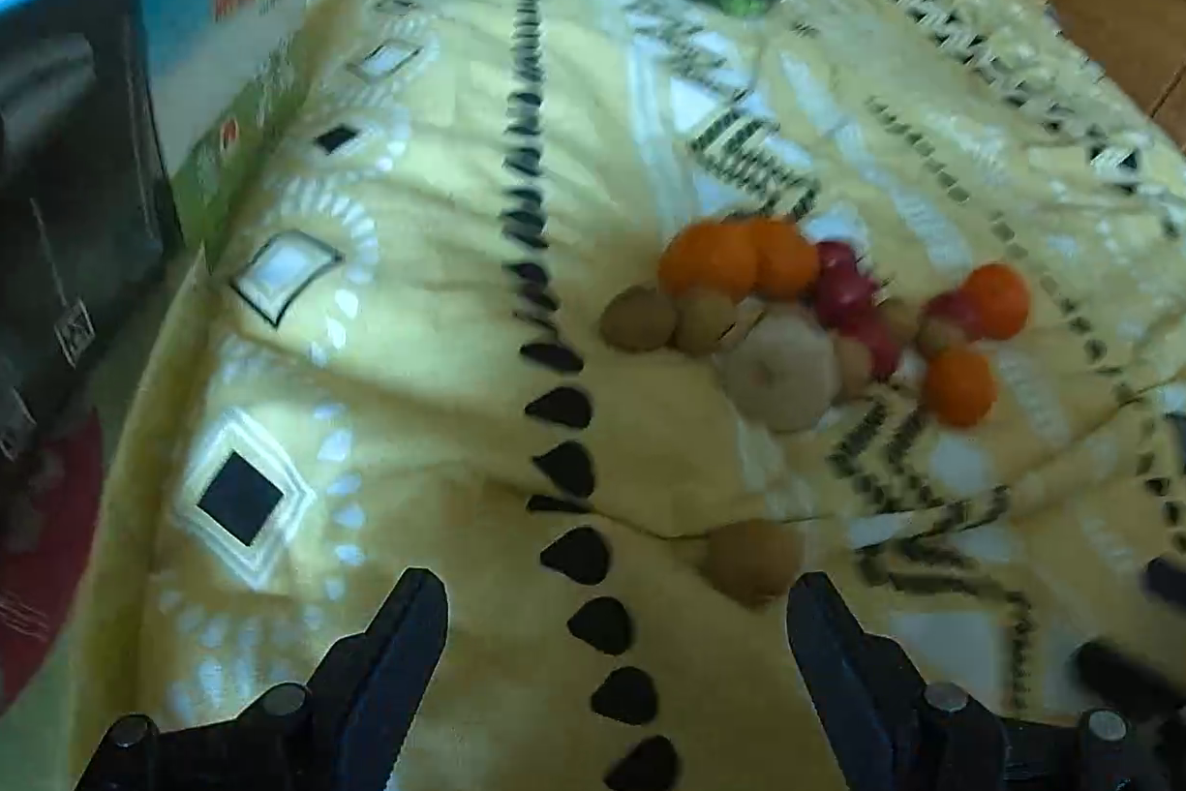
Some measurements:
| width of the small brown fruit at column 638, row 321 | 2.4 centimetres |
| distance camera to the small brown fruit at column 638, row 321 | 19.6 centimetres |
